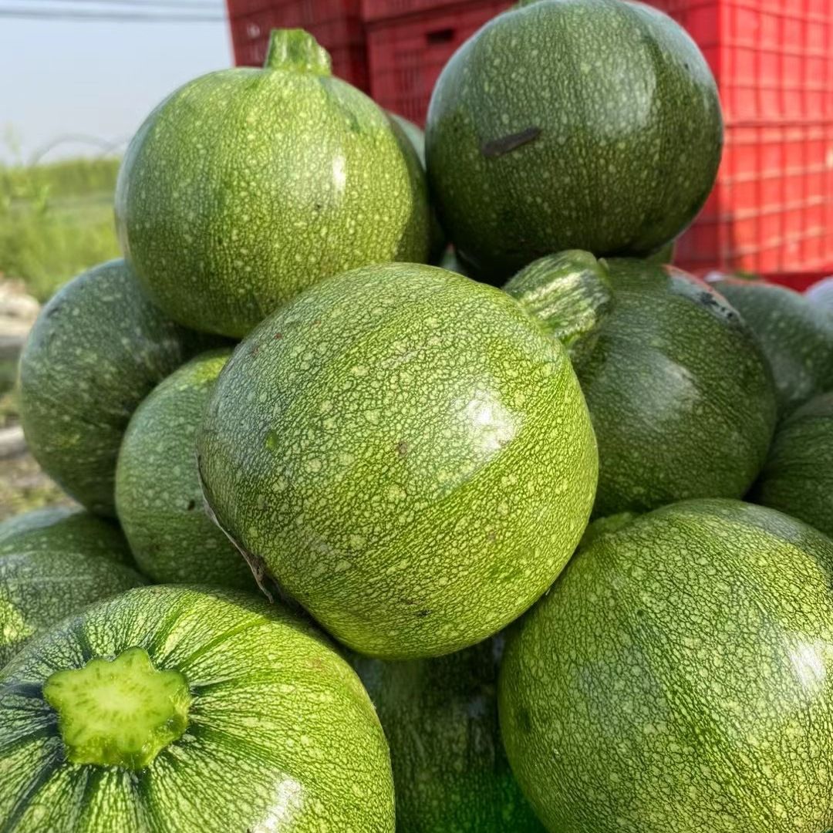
camera depth of the green squash at [401, 456]: 34.9cm
gripper opening for the green squash at [401, 456]: 10.3cm
